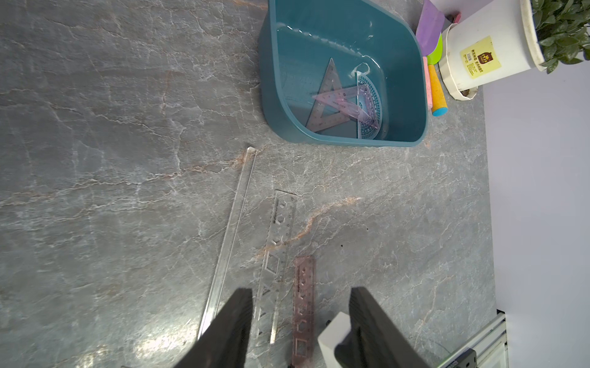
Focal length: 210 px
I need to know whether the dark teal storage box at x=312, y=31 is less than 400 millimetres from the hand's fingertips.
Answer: yes
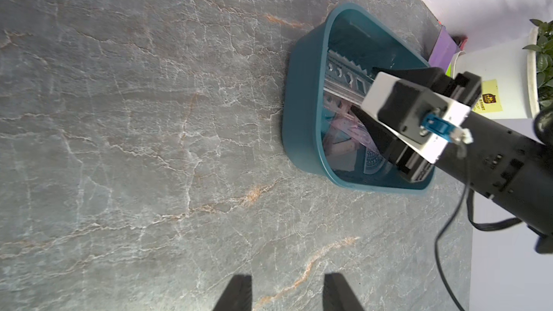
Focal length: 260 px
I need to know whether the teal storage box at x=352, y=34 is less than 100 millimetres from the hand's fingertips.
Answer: no
